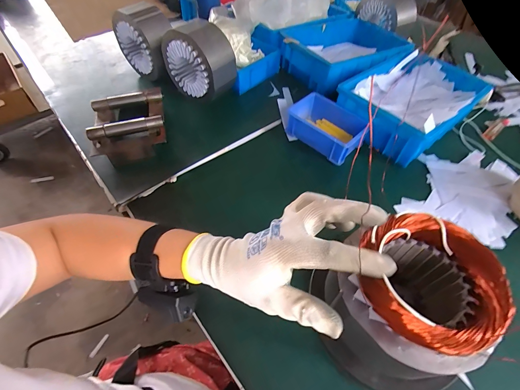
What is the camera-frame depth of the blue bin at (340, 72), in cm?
69.6
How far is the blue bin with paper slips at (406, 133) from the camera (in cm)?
58.0
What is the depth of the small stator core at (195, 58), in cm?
58.3
